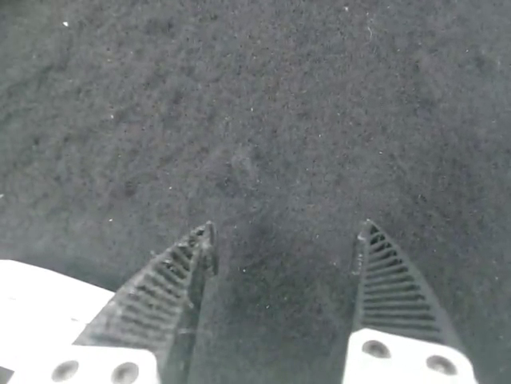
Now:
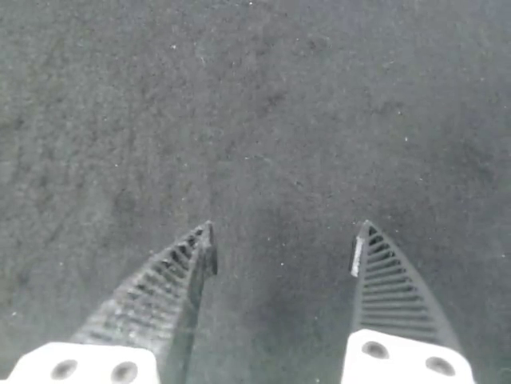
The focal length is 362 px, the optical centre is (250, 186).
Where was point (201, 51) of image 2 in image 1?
[371, 25]
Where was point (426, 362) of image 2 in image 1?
on the gripper
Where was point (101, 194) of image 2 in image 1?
[229, 133]
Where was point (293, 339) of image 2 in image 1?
hidden
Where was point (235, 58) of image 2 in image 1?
[402, 47]
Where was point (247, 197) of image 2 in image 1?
[368, 192]
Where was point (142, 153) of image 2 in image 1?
[281, 107]
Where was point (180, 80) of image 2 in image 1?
[341, 47]
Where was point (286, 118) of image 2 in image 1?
[431, 129]
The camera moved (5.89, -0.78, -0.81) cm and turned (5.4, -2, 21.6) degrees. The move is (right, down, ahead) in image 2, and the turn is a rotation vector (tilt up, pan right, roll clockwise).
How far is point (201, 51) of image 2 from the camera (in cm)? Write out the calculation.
Match in image 1: (371, 25)
Lens distortion: small
Without the rotation = (371, 25) rotated by (-5.4, 2, -21.6) degrees = (320, 28)
Disparity in x = 320 - 201 = 119 px
Pixels from centre = 320 - 250 = 70 px
Depth = (focal length * move right - pixels from centre * move ahead) / disparity = (362 * 5.89 - 70 * (-0.81)) / 119 = (2132.18 - (-56.7)) / 119 = 2188.88 / 119 = 18.4 cm
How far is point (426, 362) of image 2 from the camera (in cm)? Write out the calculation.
Match in image 1: it moves with the camera, so can't triangulate
Estimated depth: about 7.5 cm
